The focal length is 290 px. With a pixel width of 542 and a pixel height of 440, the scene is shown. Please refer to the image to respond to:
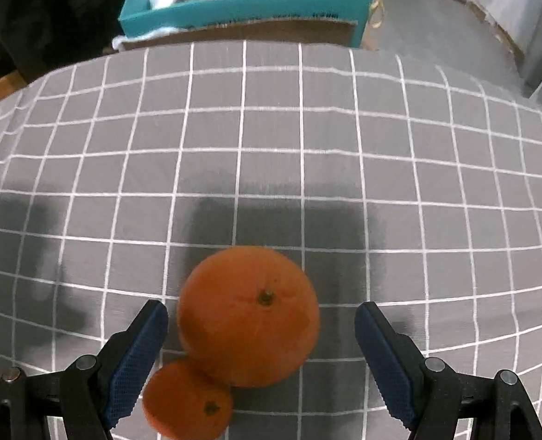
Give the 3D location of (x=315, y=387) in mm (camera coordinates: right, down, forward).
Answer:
(26, 94, 139)

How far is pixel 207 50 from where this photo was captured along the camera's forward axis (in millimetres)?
188

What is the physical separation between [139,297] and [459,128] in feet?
0.852

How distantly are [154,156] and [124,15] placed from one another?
284 millimetres

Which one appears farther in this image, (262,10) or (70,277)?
(262,10)

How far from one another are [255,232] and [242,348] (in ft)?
0.267

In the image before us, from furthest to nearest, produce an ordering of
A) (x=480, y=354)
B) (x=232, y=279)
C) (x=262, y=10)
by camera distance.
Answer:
(x=262, y=10) → (x=480, y=354) → (x=232, y=279)

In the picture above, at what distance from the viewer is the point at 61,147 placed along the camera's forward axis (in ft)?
0.591

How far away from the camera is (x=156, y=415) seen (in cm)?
10.0

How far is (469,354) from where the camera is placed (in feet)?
0.455

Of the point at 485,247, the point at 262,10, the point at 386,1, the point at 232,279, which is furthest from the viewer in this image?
the point at 386,1

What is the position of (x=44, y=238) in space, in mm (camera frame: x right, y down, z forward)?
(-163, 11, 158)

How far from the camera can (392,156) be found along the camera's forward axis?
0.598 ft

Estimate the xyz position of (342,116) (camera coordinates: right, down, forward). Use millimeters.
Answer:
(50, -73, 187)

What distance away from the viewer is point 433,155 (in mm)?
182

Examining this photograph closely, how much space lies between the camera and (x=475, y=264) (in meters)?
0.159

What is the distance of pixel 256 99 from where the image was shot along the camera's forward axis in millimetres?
190

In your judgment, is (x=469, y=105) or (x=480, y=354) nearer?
(x=480, y=354)

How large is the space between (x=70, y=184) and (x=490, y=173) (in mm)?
324

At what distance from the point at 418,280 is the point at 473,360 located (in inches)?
2.84

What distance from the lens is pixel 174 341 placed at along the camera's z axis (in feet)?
0.484

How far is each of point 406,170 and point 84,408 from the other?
0.208 m

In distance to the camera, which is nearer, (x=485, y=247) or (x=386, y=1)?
(x=485, y=247)
